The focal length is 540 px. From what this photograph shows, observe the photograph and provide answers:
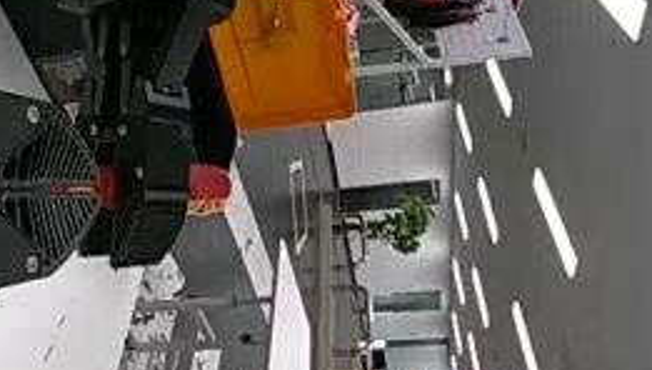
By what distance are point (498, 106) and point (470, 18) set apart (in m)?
6.669

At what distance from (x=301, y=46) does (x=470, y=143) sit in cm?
911.8

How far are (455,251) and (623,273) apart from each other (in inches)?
277.41

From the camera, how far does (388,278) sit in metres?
11.727

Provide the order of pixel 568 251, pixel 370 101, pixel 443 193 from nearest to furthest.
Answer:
1. pixel 568 251
2. pixel 370 101
3. pixel 443 193

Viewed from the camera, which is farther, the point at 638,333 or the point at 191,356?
the point at 638,333

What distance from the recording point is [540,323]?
6487 millimetres

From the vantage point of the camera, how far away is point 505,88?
713.7 cm

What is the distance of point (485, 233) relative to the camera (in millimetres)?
9140

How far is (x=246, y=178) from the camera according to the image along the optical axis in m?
4.690

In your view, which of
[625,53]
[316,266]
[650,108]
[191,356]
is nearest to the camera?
[191,356]

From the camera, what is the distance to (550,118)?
222.54 inches

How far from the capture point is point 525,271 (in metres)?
6.923

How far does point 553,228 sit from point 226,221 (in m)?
3.449

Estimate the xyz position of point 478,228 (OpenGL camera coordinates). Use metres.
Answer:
(2.574, -0.750, -9.617)

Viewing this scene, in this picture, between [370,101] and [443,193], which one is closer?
[370,101]

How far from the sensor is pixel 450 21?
132.8 cm

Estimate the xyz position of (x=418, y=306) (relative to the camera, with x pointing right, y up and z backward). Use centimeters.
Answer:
(214.1, -286.8, -1311.9)

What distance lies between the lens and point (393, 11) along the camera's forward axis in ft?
4.255

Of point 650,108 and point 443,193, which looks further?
point 443,193

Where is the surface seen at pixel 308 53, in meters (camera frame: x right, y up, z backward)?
(-0.026, 0.183, -0.758)

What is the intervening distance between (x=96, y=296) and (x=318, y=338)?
22.627 ft

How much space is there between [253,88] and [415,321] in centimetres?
1337.2
